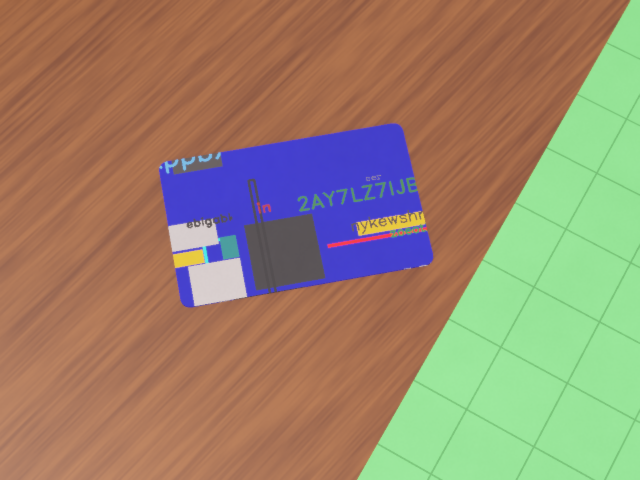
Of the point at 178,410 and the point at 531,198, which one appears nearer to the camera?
the point at 178,410

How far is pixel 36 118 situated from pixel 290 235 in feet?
0.33

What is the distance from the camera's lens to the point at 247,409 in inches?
17.11

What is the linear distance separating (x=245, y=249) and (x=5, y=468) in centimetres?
10.5

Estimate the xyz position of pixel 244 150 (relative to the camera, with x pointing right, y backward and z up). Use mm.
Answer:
(-26, -468, 31)

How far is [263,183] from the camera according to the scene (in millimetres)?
463

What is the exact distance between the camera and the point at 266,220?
0.46m

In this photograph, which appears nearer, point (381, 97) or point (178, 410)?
point (178, 410)

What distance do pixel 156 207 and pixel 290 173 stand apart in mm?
47

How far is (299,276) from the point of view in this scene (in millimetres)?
451

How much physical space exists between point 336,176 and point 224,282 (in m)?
0.05

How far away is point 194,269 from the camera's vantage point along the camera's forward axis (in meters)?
0.45

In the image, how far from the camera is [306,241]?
1.495 feet

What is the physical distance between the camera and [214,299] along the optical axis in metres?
0.45

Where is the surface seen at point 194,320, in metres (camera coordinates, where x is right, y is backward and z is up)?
(-0.041, -0.446, -0.027)

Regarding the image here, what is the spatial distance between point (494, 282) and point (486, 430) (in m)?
0.05

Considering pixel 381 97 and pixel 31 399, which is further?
pixel 381 97

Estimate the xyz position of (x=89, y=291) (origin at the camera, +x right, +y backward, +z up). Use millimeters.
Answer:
(-77, -449, -17)

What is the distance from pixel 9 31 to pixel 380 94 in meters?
0.14

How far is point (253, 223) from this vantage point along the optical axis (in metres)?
0.46

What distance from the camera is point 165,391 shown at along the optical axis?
0.44m
